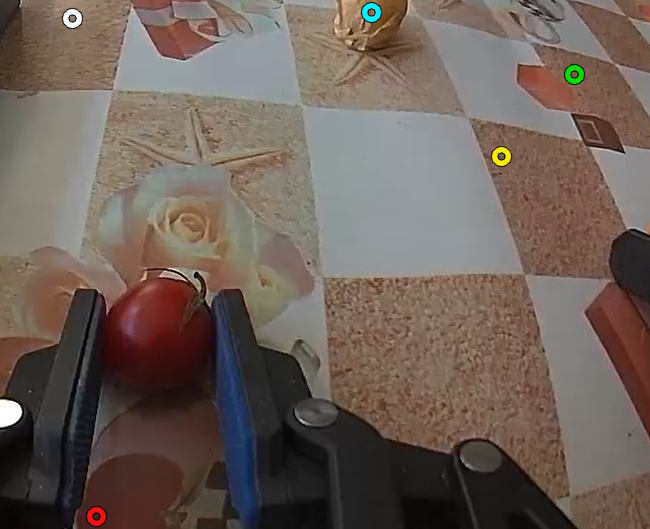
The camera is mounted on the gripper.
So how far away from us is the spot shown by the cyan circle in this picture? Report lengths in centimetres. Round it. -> 19 cm.
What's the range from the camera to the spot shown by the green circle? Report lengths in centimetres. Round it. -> 24 cm.
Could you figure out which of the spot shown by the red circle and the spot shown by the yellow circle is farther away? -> The spot shown by the yellow circle.
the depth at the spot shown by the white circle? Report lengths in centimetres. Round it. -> 18 cm.
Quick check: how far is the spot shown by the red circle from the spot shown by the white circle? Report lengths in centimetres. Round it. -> 18 cm.
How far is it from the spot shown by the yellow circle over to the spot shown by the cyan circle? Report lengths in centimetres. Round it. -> 7 cm.
